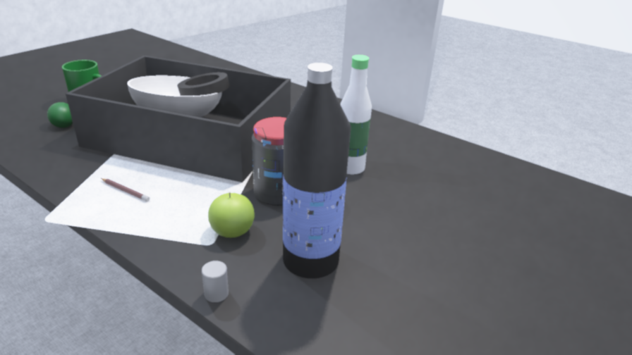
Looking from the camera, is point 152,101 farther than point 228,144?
Yes

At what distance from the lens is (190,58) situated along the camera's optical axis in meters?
1.517

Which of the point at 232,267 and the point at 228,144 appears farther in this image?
the point at 228,144

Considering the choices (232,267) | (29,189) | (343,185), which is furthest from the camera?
(29,189)

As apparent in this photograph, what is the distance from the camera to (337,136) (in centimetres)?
59.6

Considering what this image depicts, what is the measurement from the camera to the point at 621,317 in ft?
2.214

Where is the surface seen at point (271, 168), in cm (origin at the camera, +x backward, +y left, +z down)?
(-81.8, 7.7, -1.5)

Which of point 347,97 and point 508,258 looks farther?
point 347,97

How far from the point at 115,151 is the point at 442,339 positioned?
73.4 centimetres

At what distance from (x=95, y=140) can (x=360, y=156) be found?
547 millimetres

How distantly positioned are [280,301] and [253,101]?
579 mm

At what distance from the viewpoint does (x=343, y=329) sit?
63.6cm

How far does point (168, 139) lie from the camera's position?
36.49 inches

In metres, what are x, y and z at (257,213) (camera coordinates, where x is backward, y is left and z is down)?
(-0.843, 0.102, 0.064)

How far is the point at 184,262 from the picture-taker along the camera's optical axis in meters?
0.732

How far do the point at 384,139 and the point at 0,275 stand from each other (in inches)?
55.77

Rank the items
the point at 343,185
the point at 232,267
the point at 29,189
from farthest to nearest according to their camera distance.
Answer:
the point at 29,189
the point at 232,267
the point at 343,185

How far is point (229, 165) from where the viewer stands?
912 mm

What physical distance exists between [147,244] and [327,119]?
0.376 meters

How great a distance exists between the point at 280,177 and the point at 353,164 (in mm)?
188

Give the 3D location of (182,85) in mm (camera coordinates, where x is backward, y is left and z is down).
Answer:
(-1030, 287, -198)

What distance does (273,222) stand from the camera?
825mm

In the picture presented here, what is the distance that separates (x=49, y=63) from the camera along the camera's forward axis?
4.686 ft
